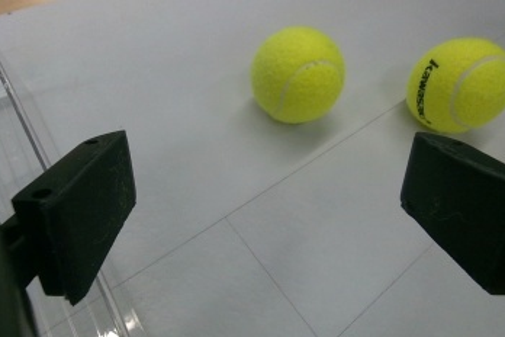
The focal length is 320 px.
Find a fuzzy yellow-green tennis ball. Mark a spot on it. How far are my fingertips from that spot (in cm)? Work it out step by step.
Where the fingertips would meet: pixel (261, 160), depth ≈ 10.8 cm
Fuzzy yellow-green tennis ball: pixel (298, 63), depth ≈ 19.6 cm
Ahead = object depth − fingertip depth = 19.6 − 10.8 = 8.8 cm
Right of the fingertips ≈ 2.7 cm
Down from the fingertips ≈ -6.5 cm
Total distance = √(ahead² + right² + down²) = √(8.8² + 2.7² + (-6.5)²) = 11.3 cm
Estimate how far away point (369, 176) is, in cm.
22.3
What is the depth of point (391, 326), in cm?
17.1
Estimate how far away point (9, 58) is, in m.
0.269
